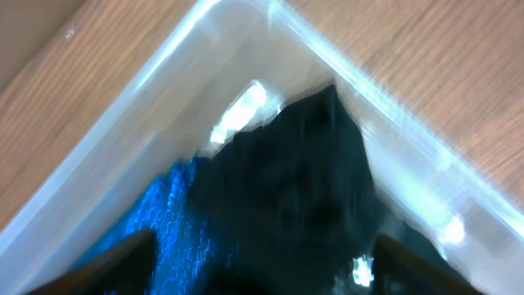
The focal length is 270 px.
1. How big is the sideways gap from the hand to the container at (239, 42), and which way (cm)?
Left 2.4 cm.
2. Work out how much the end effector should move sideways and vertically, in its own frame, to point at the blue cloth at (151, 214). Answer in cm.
Left 8.2 cm, down 5.9 cm.
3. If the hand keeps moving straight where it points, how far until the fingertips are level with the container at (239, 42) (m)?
0.217 m.
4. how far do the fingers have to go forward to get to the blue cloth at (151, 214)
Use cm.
8.5 cm.
